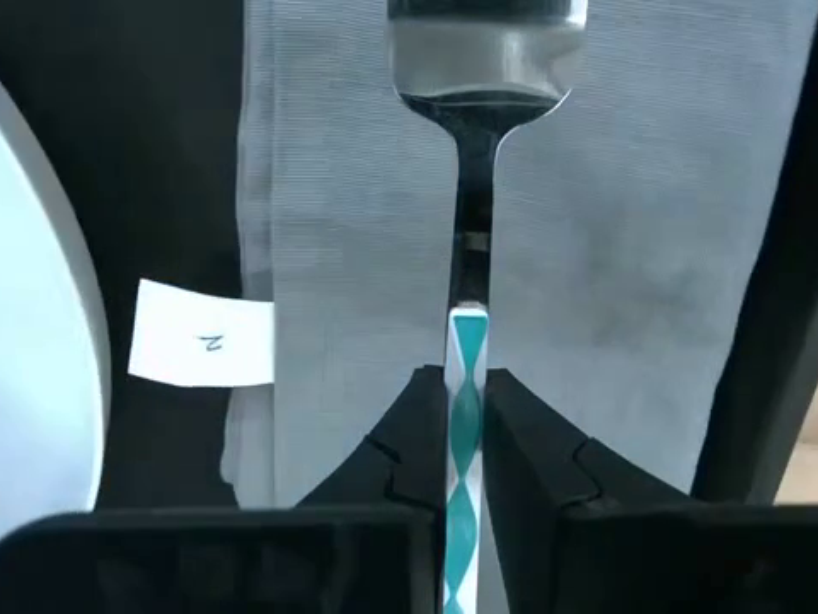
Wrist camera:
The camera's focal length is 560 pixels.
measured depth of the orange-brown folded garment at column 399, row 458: no orange-brown folded garment in this image
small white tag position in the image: column 203, row 333
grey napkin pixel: column 627, row 239
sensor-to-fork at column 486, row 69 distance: 0.082 m
